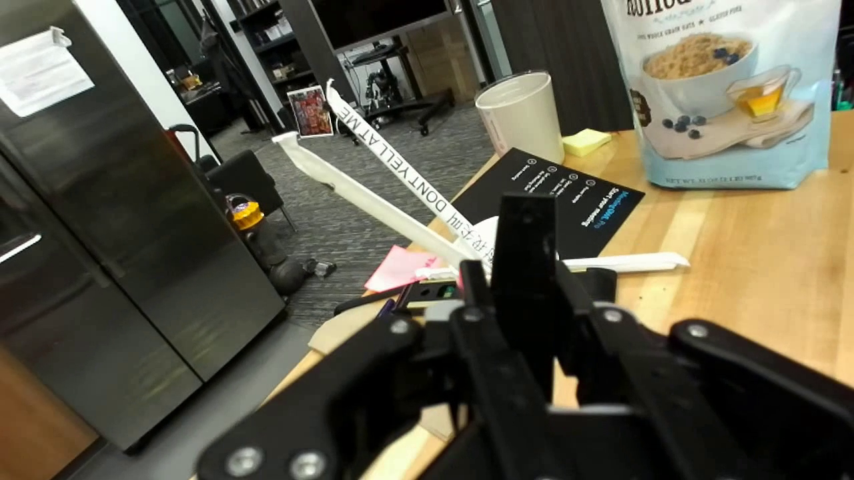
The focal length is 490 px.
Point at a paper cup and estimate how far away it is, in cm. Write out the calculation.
Location: (514, 104)
Opposite edges: (486, 128), (556, 115)
Apparent span = √((556 - 486)² + (128 - 115)²) = 71 px
Real span ≈ 9.2 cm
Depth = focal length × real span / apparent span = 490 × 9.2 / 71 = 63.5 cm
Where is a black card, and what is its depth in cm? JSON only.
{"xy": [597, 202], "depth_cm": 54.8}
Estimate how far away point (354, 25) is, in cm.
501.9
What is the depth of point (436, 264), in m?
0.592
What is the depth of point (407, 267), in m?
0.607
